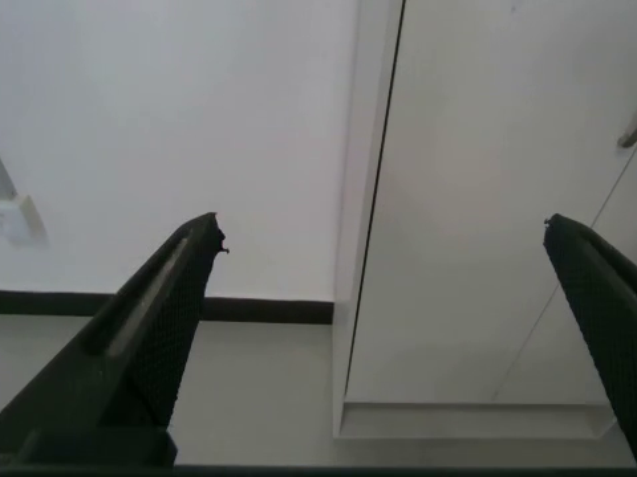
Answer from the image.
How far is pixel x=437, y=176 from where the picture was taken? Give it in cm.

Somewhere near 44.0 centimeters.

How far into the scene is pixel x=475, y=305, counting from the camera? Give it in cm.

Maybe 57.6 centimeters.

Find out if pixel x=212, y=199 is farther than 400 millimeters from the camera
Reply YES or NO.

YES

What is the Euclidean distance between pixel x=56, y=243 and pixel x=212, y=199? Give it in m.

That's roughly 0.332 meters.

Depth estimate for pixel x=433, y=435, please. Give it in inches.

The depth is 33.1 inches.

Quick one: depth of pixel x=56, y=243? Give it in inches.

I'd estimate 34.3 inches.

